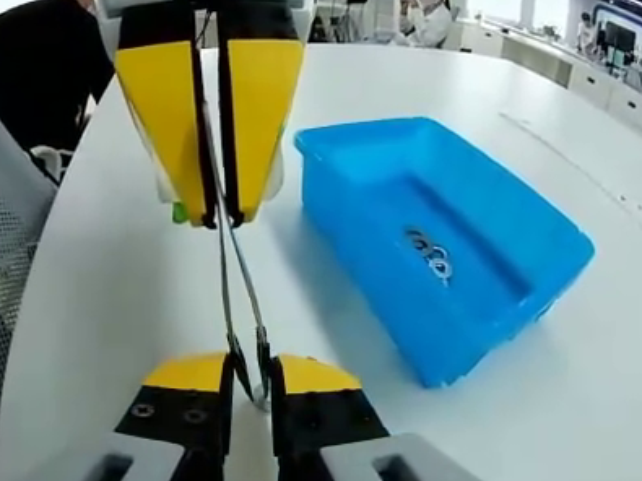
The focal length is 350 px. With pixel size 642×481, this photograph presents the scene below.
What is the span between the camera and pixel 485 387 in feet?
0.486

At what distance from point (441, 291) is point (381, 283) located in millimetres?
43

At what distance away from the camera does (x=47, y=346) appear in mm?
129

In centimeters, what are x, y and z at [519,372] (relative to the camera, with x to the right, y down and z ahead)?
(10.9, 7.3, 15.3)

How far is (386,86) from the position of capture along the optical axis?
47.6cm

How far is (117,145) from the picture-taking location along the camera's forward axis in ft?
0.938

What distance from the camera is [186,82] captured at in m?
0.072

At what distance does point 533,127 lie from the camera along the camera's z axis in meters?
0.434

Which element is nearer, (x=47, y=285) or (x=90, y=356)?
(x=90, y=356)

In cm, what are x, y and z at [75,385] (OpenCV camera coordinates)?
(-10.9, 7.3, 12.0)

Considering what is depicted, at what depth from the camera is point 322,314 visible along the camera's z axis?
175 millimetres

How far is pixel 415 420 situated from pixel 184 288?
0.135 metres

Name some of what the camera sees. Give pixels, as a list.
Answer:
- tweezers (236, 291)

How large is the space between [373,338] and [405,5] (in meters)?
2.474

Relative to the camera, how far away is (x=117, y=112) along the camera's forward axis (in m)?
0.349

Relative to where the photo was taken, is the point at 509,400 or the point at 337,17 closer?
the point at 509,400

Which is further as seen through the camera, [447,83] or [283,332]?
[447,83]

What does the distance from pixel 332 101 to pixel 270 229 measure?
10.02 inches
